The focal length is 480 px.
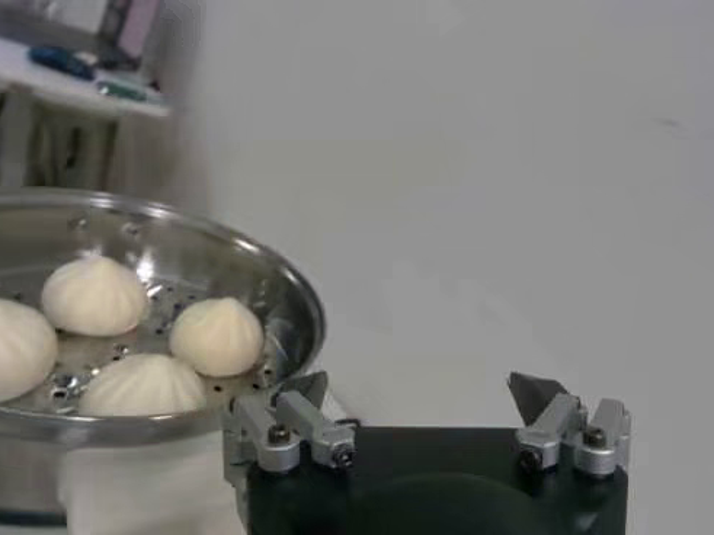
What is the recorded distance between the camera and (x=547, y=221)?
1.401 ft

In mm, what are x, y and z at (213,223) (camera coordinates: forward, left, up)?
(498, 145, 45)

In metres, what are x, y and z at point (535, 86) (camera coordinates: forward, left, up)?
(0.447, -0.173, 0.175)

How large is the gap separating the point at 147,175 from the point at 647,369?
1.32 m

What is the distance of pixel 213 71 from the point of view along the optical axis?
1.06 metres

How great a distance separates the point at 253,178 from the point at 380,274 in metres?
0.40

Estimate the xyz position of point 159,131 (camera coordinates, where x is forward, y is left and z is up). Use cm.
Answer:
(129.9, 51.8, 35.8)

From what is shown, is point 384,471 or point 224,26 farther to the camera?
point 224,26

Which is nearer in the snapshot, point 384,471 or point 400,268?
point 384,471

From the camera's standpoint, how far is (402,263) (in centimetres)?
57.5

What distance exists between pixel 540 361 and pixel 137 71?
0.99m

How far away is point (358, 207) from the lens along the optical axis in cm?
65.1

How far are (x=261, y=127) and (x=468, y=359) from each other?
23.59 inches

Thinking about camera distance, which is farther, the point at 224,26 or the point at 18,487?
the point at 224,26

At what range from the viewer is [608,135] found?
387 millimetres

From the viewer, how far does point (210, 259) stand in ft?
1.63

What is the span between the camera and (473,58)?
509 millimetres

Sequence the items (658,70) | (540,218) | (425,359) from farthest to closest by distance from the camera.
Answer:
(425,359) > (540,218) > (658,70)

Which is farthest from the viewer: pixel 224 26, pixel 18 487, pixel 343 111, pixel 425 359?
pixel 224 26

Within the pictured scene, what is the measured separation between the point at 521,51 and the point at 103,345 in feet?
1.51

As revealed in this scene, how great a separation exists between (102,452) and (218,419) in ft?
0.19

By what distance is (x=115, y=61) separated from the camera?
1.01 m

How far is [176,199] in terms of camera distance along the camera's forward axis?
46.47 inches
